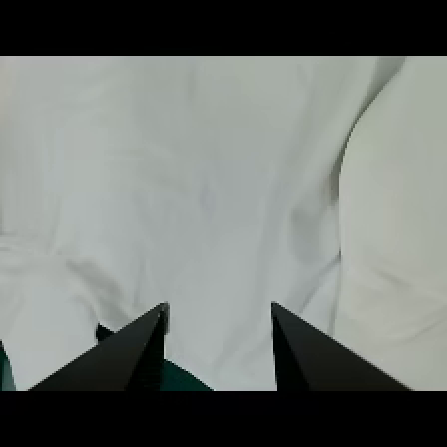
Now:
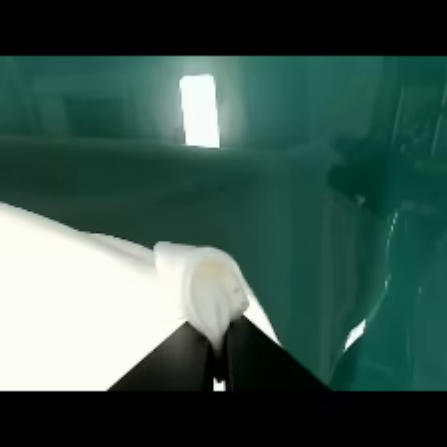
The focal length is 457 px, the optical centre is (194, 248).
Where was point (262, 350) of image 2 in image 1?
on the gripper
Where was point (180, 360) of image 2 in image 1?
on the gripper
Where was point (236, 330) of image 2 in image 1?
on the gripper
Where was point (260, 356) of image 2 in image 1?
on the gripper
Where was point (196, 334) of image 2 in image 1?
on the gripper
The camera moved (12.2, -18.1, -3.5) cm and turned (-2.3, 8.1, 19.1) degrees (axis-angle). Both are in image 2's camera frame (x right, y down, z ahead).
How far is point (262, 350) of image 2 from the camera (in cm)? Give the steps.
Same point in image 1: it moves with the camera, so can't triangulate
Estimated depth ~ 12.4 cm
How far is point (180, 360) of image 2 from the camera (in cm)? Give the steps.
Same point in image 1: it moves with the camera, so can't triangulate
Estimated depth ~ 11.8 cm
